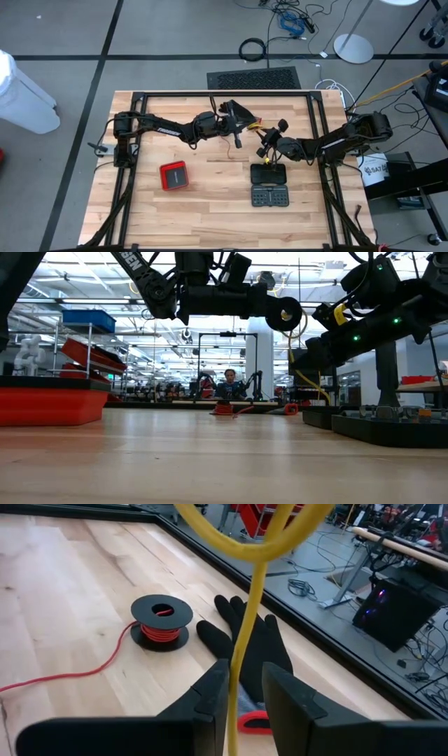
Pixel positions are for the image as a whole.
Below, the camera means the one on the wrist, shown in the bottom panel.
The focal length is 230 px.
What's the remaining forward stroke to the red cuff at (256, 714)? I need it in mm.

62 mm along the approach axis.

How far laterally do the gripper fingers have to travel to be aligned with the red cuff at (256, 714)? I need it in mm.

It's 16 mm to the right.

